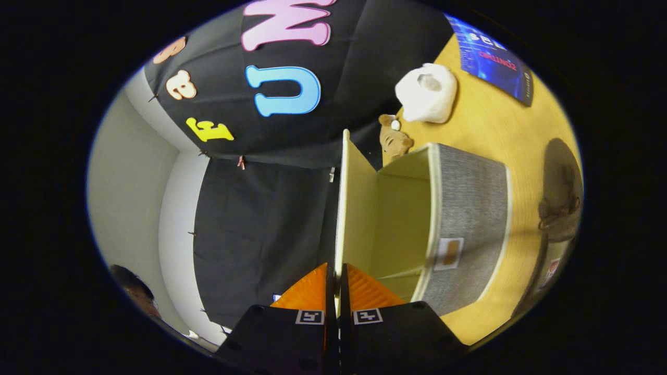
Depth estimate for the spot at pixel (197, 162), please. 45.8 inches
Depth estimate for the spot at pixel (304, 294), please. 3.4 inches
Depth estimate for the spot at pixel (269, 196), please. 44.1 inches
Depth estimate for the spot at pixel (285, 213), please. 42.9 inches
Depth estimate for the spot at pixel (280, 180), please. 45.2 inches
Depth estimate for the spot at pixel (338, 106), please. 25.9 inches
